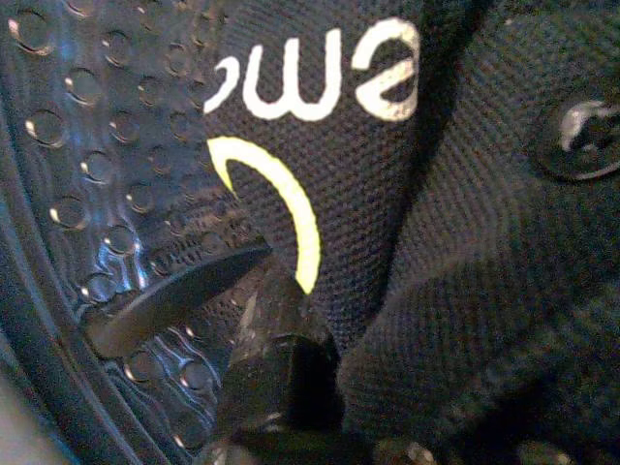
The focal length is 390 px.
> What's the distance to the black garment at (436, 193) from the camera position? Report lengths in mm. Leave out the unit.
56
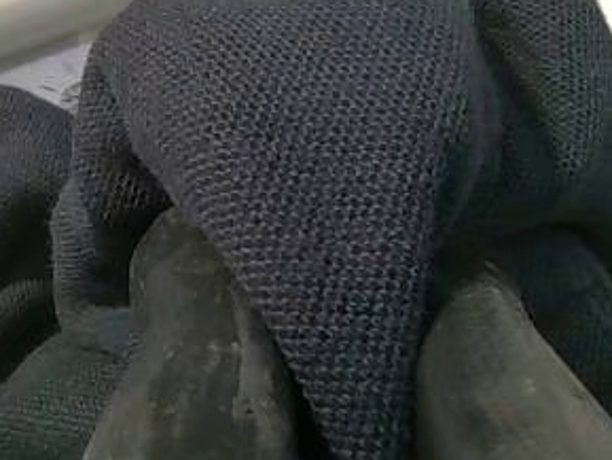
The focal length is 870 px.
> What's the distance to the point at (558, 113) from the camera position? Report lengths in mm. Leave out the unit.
96
